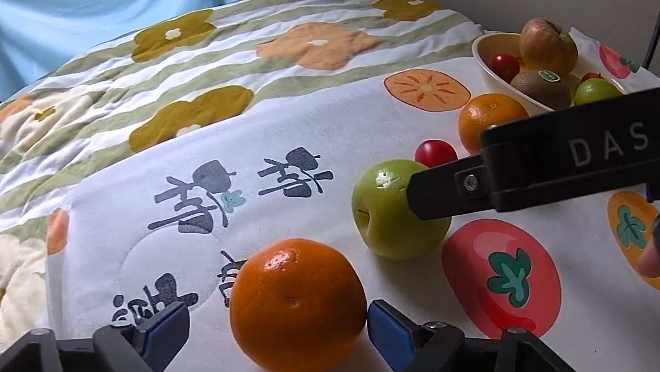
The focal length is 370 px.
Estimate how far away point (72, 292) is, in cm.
21.1
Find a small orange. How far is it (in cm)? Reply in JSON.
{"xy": [296, 302], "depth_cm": 13.2}
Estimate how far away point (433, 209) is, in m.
0.13
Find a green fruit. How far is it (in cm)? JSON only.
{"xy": [387, 223], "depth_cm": 17.5}
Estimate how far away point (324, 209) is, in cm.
23.5
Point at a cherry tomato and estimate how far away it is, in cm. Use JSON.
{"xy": [433, 152], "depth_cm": 22.4}
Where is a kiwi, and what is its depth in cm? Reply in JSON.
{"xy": [544, 87], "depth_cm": 24.0}
